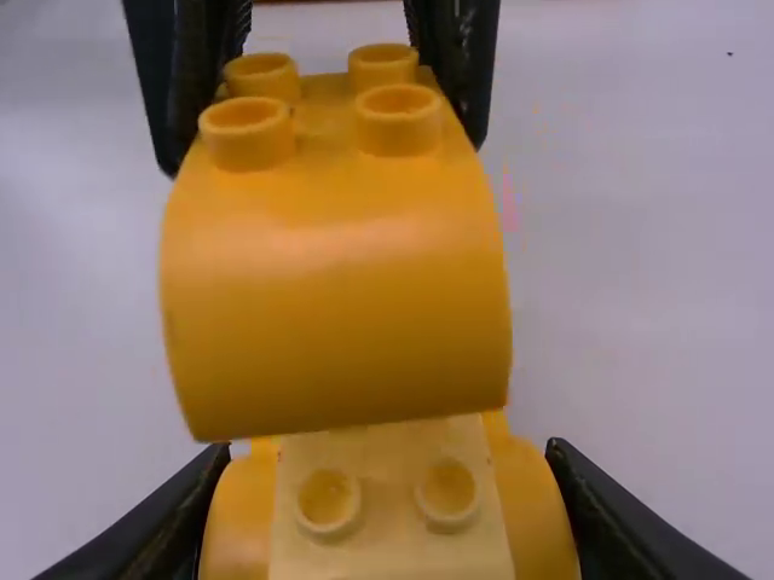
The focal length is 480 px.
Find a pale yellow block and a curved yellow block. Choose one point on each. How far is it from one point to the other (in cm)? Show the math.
Pale yellow block: at (382, 540), depth ≈ 6.1 cm
Curved yellow block: at (334, 289), depth ≈ 4.5 cm
Offset across the image ≈ 3.3 cm
Depth offset = 6.1 − 4.5 = 1.6 cm
Total distance = √(offset across the image² + depth offset²) = √(3.3² + 1.6²) = 3.7 cm
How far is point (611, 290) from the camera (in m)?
0.14
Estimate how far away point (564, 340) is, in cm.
13.0
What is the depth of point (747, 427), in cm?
11.1
